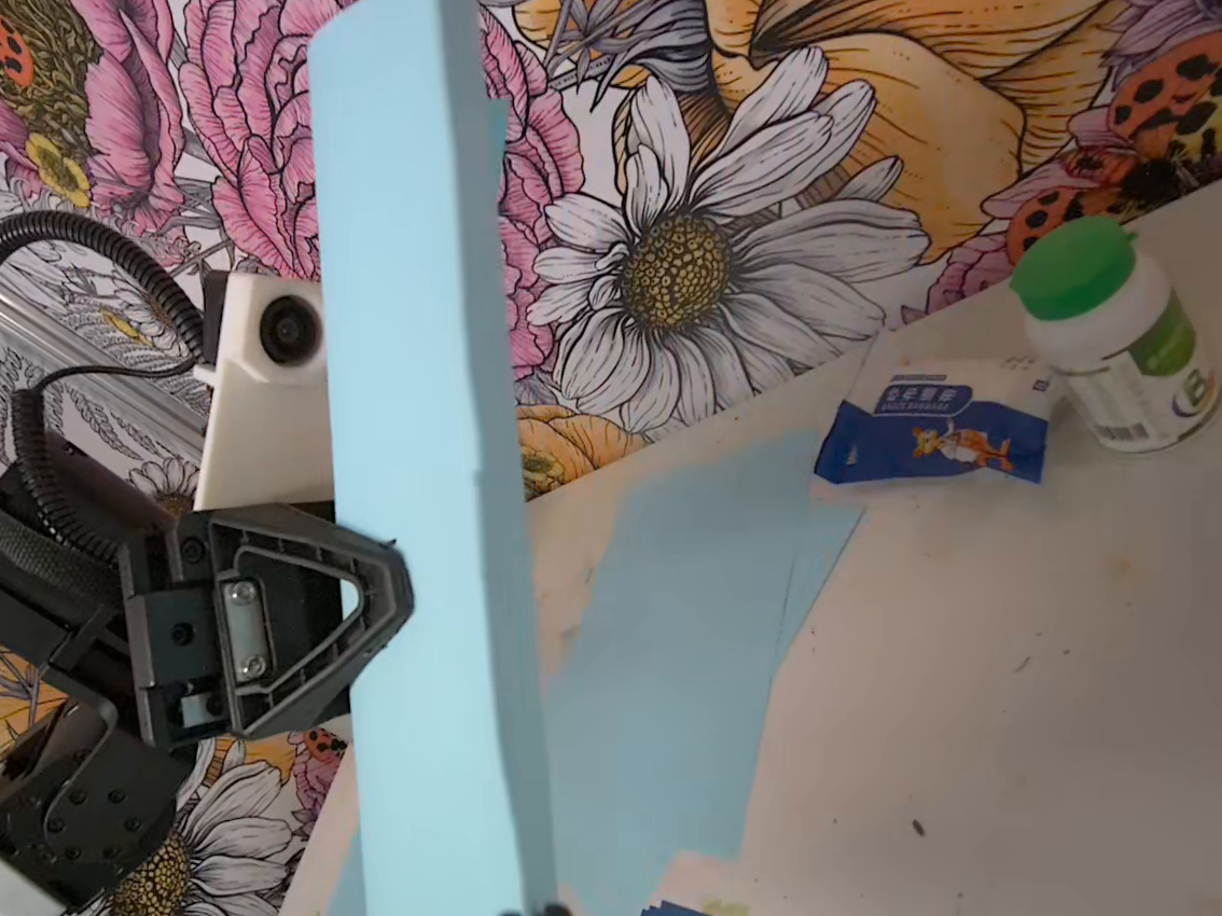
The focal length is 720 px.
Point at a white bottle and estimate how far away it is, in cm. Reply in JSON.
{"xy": [1105, 317], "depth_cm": 30.0}
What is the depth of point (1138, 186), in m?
0.42
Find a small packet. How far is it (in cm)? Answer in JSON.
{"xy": [954, 416], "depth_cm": 39.9}
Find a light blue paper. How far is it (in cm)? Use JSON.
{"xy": [724, 545], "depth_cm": 54.8}
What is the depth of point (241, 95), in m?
0.55
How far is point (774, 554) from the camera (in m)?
0.51
